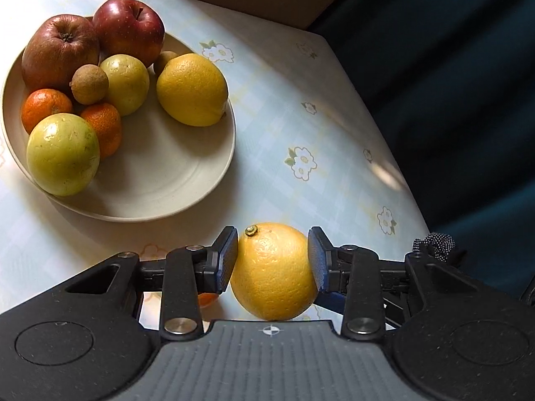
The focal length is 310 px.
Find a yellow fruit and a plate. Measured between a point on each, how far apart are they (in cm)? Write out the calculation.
Yellow fruit: pixel (193, 94), depth ≈ 23.3 cm
Plate: pixel (165, 165), depth ≈ 23.2 cm
Offset across the image ≈ 5.9 cm
Depth offset = 23.3 - 23.2 = 0.1 cm
Distance = √(offset across the image² + depth offset²) = √(5.9² + 0.1²) = 5.9 cm
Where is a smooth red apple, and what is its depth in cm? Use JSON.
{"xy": [126, 26], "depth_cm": 20.5}
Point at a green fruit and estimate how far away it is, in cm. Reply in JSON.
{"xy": [64, 146], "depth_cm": 13.4}
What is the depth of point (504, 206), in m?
0.392
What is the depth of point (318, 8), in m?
0.533
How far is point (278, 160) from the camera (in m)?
0.321
